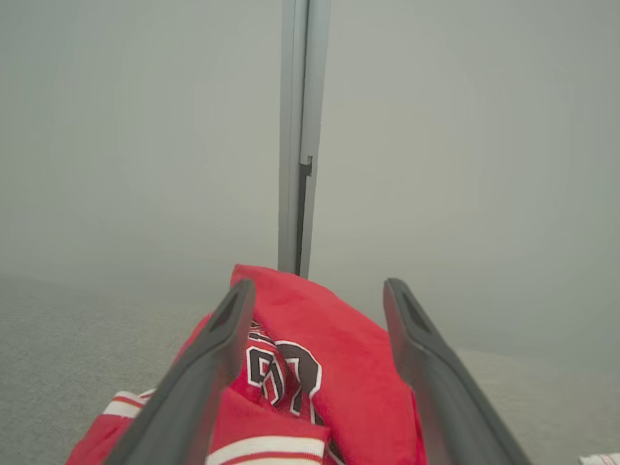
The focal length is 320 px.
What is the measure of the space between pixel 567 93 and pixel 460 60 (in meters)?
0.17

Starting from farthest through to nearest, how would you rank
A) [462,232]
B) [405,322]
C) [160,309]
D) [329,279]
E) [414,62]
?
[329,279] → [462,232] → [414,62] → [160,309] → [405,322]

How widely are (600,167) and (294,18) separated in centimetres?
54.1

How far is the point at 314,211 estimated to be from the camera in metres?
0.62

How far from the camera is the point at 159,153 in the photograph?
0.64 metres

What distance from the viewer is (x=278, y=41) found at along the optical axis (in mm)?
538

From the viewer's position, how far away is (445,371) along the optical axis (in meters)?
0.07

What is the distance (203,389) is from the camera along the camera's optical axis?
64 millimetres

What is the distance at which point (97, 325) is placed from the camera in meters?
0.31

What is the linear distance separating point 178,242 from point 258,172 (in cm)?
24.5

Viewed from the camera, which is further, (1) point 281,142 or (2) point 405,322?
(1) point 281,142

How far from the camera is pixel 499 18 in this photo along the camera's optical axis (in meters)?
0.47

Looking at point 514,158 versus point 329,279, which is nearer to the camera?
point 514,158

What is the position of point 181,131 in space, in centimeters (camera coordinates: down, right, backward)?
(-18.9, -24.2, -61.5)

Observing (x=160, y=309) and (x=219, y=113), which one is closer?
(x=160, y=309)

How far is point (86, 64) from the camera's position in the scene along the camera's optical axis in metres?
0.60

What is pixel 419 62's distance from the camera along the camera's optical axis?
50.8 cm

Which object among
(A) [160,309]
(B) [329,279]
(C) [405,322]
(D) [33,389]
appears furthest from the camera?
(B) [329,279]

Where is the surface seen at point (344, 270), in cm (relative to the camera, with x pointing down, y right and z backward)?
(7.7, 6.9, -64.5)

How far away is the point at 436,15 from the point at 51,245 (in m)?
0.93

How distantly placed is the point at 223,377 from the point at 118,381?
22.5 cm

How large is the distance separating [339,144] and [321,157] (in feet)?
0.13

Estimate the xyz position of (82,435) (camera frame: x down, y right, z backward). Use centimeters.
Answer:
(13.2, -14.8, -19.2)
